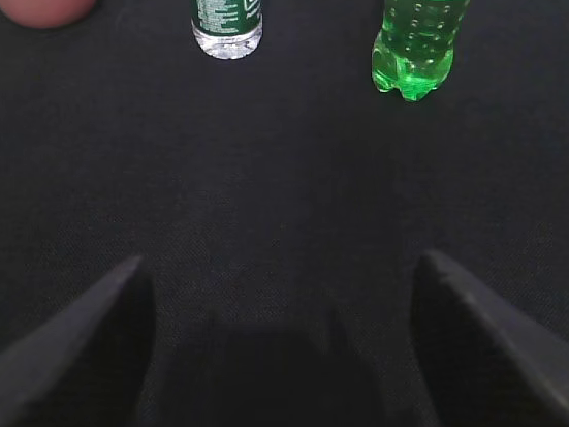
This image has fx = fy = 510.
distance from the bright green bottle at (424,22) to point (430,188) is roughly 4 in
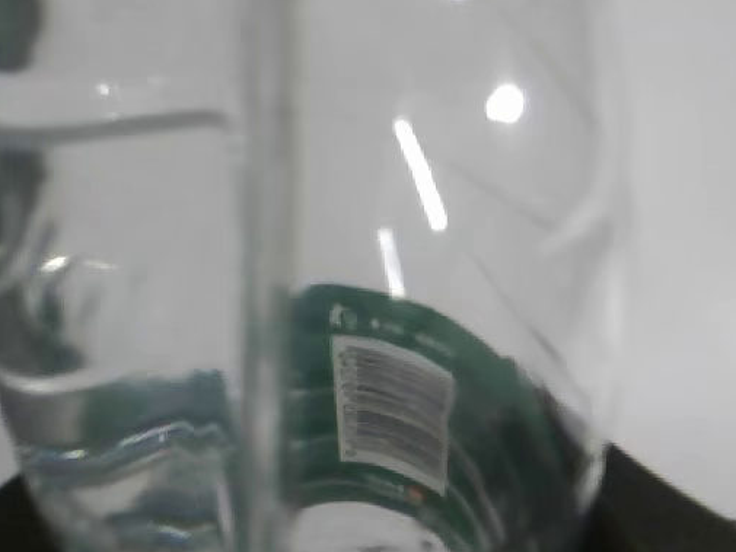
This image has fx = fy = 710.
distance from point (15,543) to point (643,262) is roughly 15 in
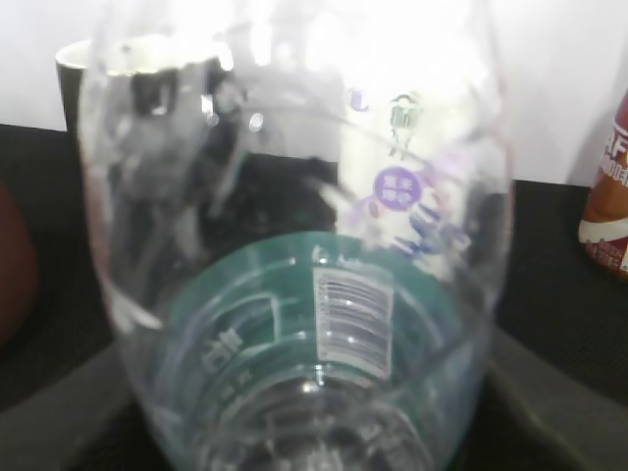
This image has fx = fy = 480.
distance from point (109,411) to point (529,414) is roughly 2 in
